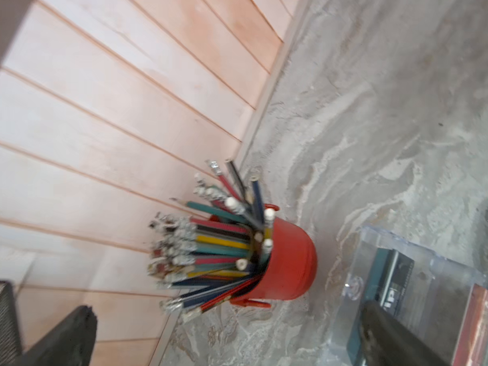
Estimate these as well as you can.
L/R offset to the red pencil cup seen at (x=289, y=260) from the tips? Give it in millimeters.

Right 70 millimeters.

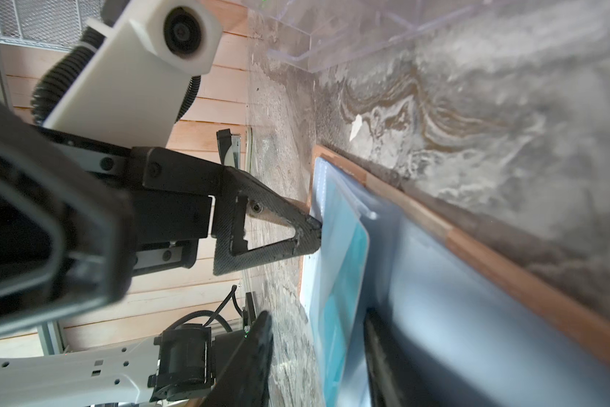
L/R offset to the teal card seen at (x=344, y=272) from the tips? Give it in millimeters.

Right 12 millimeters.

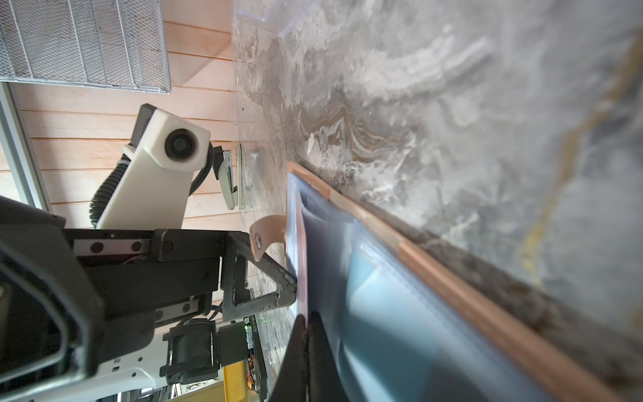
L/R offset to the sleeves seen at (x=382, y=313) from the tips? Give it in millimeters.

Right 24 millimeters.

